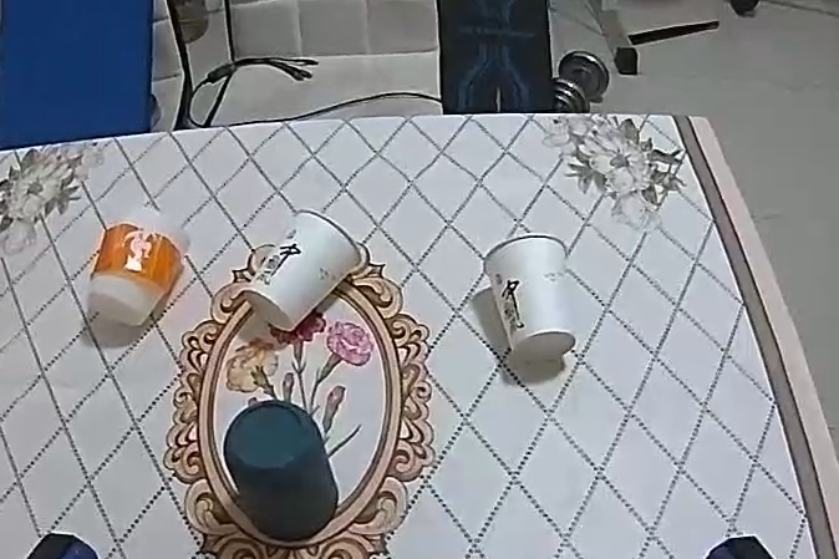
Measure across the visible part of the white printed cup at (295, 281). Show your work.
Real span ≈ 9.7 cm
Endpoints: (268, 323), (335, 224)
Span in the image = sqrt((335 - 268)^2 + (323 - 224)^2) = 120 px
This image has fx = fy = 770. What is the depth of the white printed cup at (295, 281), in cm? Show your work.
Distance = focal length * real span / span in the image = 770 * 9.7 / 120 = 62.2 cm
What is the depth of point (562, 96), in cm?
180.7
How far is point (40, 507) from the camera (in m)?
0.549
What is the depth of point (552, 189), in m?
0.736
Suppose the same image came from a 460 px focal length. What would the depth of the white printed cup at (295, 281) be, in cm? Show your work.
Distance = focal length * real span / span in the image = 460 * 9.7 / 120 = 37.2 cm
